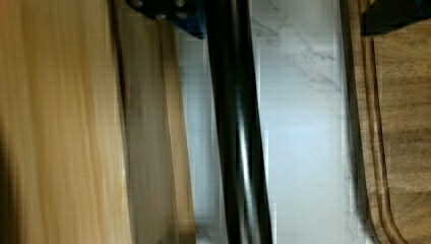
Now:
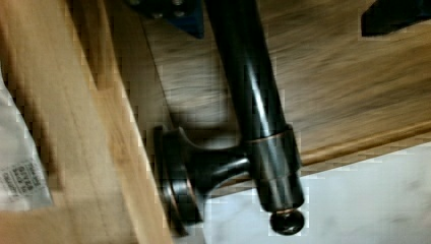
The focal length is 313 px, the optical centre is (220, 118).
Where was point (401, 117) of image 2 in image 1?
out of view
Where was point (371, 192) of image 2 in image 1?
out of view
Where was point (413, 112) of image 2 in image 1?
out of view
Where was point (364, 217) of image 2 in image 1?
out of view
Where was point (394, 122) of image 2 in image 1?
out of view
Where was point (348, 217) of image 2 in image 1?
out of view
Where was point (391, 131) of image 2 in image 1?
out of view
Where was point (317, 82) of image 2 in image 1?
out of view
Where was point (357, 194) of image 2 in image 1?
out of view
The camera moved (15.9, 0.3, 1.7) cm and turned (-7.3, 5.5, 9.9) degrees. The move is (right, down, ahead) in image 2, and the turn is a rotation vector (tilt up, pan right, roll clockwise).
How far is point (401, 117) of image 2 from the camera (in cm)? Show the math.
Same point in image 1: out of view, so can't triangulate
Depth ≈ 21.6 cm
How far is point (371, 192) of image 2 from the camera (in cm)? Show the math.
Same point in image 1: out of view, so can't triangulate
Depth ≈ 23.7 cm
